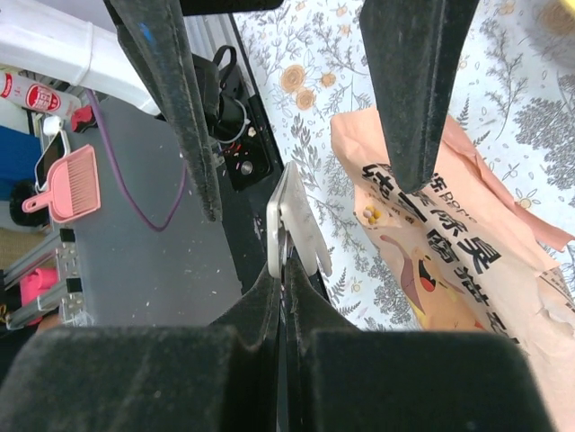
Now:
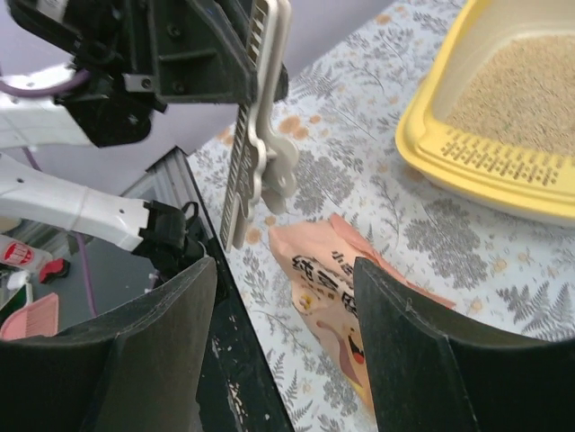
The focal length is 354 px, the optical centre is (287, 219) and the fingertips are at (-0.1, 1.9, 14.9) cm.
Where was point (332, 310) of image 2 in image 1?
[406, 232]
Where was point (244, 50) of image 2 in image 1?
out of view
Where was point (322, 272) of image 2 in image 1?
[407, 196]
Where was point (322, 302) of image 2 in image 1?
[395, 221]
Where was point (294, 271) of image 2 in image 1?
[362, 179]
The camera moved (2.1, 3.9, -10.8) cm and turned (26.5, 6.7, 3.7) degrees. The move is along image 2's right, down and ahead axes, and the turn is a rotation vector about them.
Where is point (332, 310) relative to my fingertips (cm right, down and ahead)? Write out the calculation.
Match in image 1: (406, 232)
Lens distortion: small
Without the rotation = (406, 232) rotated by (-26.5, -6.7, -3.7) degrees = (379, 401)
Disparity in y = 401 − 310 = 91 px
Pixels from centre = 401 − 219 = 182 px
Depth = (focal length × move down − pixels from centre × move ahead) ÷ disparity = (354 × 3.9 − 182 × (-10.8)) ÷ 91 = (1380.6 − (-1965.6)) ÷ 91 = 3346.2 ÷ 91 = 36.8 cm
Right of the camera = (x − centre x) × depth ÷ focal length = (332 − 287) × 36.8 ÷ 354 = 4.7 cm
Down from the camera = (y − centre y) × depth ÷ focal length = (310 − 219) × 36.8 ÷ 354 = 9.5 cm
From the fingertips = (right, down, depth) − fingertips = (4.7, 9.5, 36.8) − (-0.1, 1.9, 14.9) = (4.8, 7.6, 21.9) cm
Between the fingers? no
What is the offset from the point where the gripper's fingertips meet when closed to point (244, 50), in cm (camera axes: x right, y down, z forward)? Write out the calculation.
Match in image 1: out of view, so can't triangulate
Depth ≈ 15.8 cm
Right of the camera = (x − centre x) × depth ÷ focal length = (244 − 287) × 15.8 ÷ 354 = -1.9 cm
Down from the camera = (y − centre y) × depth ÷ focal length = (50 − 219) × 15.8 ÷ 354 = -7.5 cm
From the fingertips = (right, down, depth) − fingertips = (-1.9, -7.5, 15.8) − (-0.1, 1.9, 14.9) = (-1.8, -9.4, 0.9) cm
Between the fingers? no
